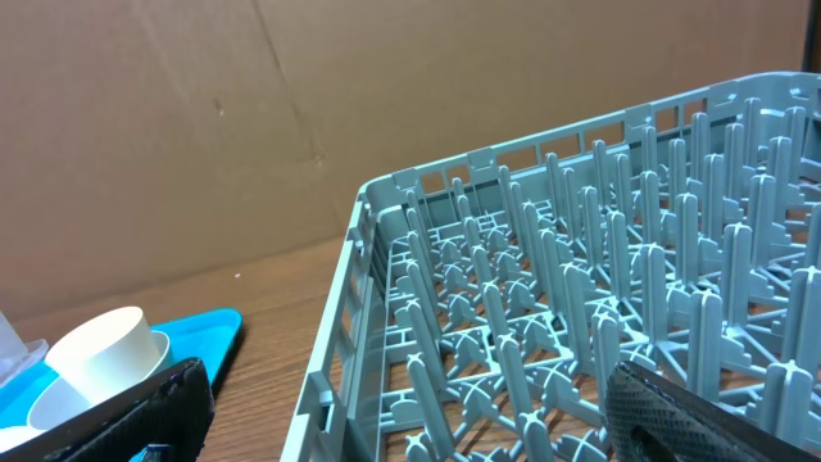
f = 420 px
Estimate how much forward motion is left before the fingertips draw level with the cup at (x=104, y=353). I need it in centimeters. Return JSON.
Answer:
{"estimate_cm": 20.1}
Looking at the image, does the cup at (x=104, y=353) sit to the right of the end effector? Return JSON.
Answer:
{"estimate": false}
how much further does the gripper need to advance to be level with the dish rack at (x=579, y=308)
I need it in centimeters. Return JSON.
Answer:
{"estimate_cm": 16.6}
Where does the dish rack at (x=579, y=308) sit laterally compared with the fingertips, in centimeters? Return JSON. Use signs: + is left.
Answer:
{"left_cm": -11.8}
